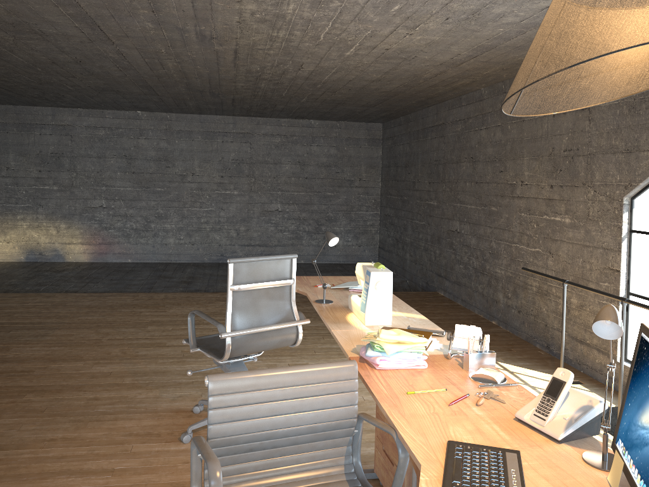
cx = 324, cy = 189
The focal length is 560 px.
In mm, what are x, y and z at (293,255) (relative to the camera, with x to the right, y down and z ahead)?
(-174, 375, 3172)

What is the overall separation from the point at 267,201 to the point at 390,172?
224 cm

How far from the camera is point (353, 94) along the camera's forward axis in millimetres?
6954

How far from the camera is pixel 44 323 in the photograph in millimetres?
5312

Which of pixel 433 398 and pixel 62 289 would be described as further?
pixel 62 289

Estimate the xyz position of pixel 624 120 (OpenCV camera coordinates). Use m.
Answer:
(2.14, -0.49, 3.98)

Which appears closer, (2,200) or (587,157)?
(587,157)

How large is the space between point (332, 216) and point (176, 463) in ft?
24.7

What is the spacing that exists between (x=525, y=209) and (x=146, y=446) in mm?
3848

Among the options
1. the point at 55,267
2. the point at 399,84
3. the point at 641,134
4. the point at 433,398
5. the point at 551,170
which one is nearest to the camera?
the point at 433,398

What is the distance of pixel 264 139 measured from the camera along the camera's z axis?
32.7 feet

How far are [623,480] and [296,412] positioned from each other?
0.88m

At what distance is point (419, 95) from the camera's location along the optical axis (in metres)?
6.89

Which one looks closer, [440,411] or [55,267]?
[440,411]

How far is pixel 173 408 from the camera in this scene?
3.46 meters

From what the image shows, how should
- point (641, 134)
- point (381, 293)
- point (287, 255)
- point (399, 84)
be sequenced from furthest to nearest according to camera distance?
1. point (399, 84)
2. point (641, 134)
3. point (287, 255)
4. point (381, 293)

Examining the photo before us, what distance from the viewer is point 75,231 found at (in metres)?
9.48

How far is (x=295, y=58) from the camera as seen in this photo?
501 centimetres

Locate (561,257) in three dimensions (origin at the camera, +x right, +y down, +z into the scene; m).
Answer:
(1.98, 0.58, 4.69)

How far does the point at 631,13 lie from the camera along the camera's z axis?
0.97 metres

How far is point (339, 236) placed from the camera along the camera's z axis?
1025 centimetres

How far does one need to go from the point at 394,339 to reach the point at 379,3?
6.94ft

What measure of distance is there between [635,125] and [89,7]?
3.77m
